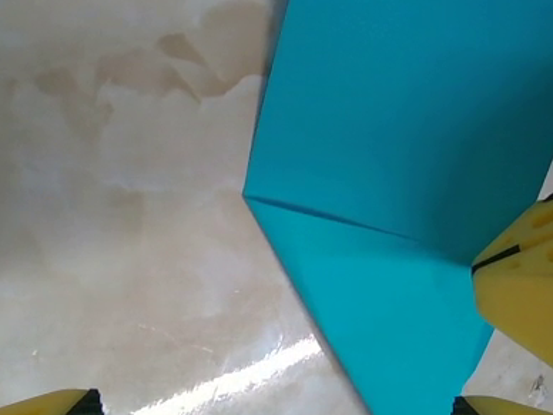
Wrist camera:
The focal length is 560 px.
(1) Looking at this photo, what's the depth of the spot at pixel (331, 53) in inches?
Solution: From the viewpoint of this photo, the spot at pixel (331, 53) is 7.0 inches away.
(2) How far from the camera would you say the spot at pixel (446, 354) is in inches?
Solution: From where the picture was taken, the spot at pixel (446, 354) is about 8.2 inches away.
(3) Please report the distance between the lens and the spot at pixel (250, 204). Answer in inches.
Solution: The distance from the camera to the spot at pixel (250, 204) is 7.1 inches.
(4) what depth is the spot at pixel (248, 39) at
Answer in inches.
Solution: The camera sees the spot at pixel (248, 39) at a depth of 7.0 inches.
